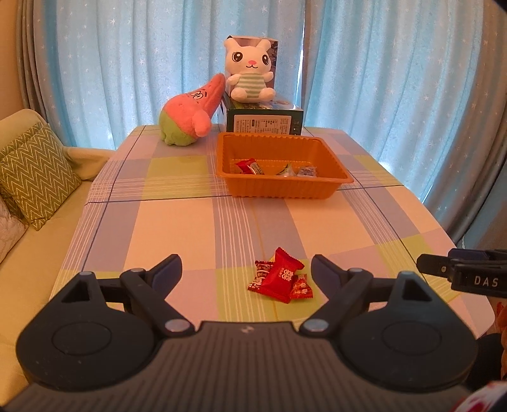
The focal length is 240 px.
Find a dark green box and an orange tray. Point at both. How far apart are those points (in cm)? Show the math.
Dark green box: at (265, 123), depth ~ 57.9 cm
Orange tray: at (330, 188), depth ~ 45.5 cm
Difference in the image plane ~ 21.0 cm
Depth difference = 57.9 - 45.5 = 12.4 cm
Total distance = sqrt(difference in the image plane**2 + depth difference**2) = sqrt(21.0**2 + 12.4**2) = 24.4 cm
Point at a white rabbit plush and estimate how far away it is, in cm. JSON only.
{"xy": [249, 74], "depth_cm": 52.9}
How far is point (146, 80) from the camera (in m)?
0.828
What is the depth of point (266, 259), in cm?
36.1
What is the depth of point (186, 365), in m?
0.044
